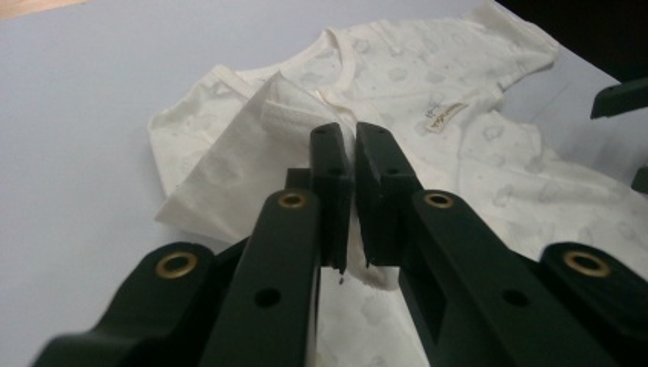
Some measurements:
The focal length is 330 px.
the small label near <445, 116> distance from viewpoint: 253 mm
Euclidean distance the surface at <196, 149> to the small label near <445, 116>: 181 mm
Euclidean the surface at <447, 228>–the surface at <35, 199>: 203 mm
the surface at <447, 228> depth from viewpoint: 69 mm
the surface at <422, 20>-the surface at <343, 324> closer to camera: the surface at <343, 324>
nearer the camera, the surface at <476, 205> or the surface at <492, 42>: the surface at <476, 205>
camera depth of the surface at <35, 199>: 171 mm
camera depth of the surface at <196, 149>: 204 mm
